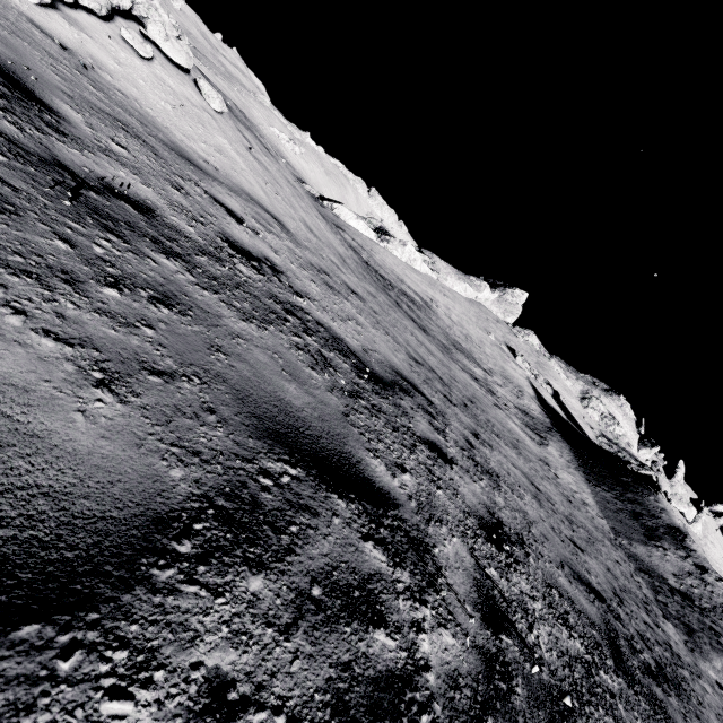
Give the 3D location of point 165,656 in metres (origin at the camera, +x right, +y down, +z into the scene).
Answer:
(-0.49, 0.73, 0.90)

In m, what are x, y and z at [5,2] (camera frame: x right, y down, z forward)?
(-4.37, -4.40, 4.43)

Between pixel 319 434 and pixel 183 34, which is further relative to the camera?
pixel 183 34

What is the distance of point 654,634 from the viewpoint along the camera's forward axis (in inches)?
287

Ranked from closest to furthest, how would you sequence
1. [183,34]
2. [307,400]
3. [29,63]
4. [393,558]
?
[393,558] → [307,400] → [29,63] → [183,34]

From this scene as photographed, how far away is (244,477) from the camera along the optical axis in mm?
1563

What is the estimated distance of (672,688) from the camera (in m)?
4.95

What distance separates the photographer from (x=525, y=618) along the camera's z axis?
2793mm

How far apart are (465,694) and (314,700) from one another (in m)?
0.95

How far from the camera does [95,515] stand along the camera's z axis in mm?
1019

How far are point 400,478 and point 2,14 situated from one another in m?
6.50

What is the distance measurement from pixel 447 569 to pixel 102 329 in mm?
2409

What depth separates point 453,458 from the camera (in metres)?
4.68

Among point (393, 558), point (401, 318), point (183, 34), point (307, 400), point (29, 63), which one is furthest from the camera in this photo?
point (401, 318)

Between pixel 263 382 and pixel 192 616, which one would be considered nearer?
pixel 192 616

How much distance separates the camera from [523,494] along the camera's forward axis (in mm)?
7051

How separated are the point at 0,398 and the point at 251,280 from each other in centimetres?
292

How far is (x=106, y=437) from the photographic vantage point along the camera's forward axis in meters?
1.22

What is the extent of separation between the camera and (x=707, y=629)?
483 inches

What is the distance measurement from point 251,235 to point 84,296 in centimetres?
350

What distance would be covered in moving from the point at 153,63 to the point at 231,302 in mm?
6829

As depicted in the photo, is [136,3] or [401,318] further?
[401,318]

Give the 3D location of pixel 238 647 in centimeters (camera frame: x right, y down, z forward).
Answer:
(-35, 82, 104)
